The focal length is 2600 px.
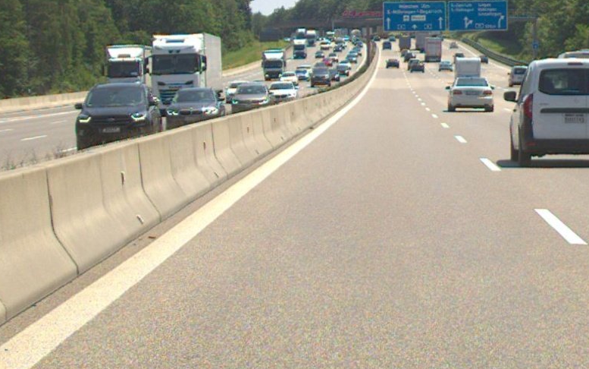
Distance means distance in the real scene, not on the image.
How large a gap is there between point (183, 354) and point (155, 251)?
7.64 m

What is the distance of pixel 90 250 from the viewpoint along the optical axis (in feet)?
62.6

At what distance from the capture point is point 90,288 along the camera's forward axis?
17841 millimetres

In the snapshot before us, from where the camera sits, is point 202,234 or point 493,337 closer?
point 493,337

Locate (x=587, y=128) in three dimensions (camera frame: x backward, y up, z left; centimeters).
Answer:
(-4125, 88, -466)

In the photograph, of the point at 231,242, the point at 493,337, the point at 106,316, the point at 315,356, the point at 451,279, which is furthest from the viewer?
the point at 231,242

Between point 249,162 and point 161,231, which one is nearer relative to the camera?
point 161,231

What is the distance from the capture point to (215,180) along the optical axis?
3092 cm

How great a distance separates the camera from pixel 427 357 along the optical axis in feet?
45.3

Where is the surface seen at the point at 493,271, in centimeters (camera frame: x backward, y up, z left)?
(-1964, -65, -151)

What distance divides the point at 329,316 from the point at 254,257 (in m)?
4.95

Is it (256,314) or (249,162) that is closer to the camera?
(256,314)

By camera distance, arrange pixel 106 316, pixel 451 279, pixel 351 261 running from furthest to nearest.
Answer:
1. pixel 351 261
2. pixel 451 279
3. pixel 106 316

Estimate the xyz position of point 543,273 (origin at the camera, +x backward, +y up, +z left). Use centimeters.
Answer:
(-1930, -66, -185)

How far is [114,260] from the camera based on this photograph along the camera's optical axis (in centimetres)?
1996

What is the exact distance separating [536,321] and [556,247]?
259 inches

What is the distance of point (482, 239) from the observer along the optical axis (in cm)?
2331

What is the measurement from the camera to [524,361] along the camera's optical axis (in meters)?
13.6

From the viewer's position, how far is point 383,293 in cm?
1761

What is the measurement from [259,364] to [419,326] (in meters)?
2.22

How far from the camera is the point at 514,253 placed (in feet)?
70.7

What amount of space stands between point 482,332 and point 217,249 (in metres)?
6.87

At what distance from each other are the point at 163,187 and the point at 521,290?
27.3 feet
